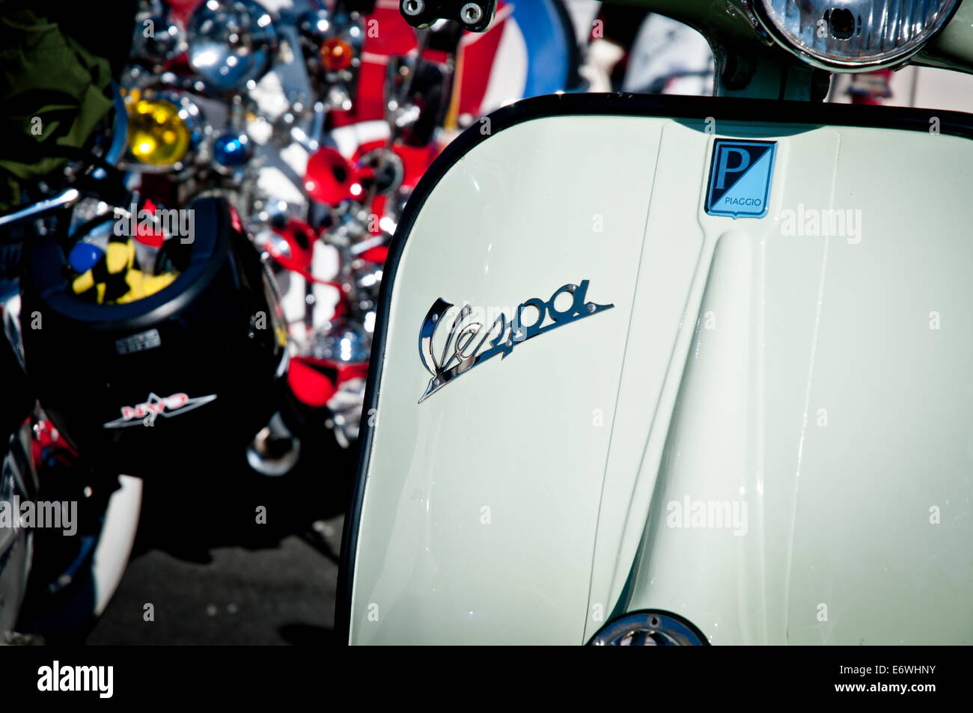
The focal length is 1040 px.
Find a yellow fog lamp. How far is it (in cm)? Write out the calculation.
Location: (156, 132)
Endpoints: (139, 99), (174, 164)
Size in pixels = sqrt((174 - 139)**2 + (164 - 99)**2) = 74 px
Physical size ~ 10.5 cm
Depth = focal length * physical size / size in pixels = 1040 * 10.5 / 74 = 147.6 cm
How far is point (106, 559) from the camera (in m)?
1.186
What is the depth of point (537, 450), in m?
0.723
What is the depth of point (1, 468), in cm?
96.0
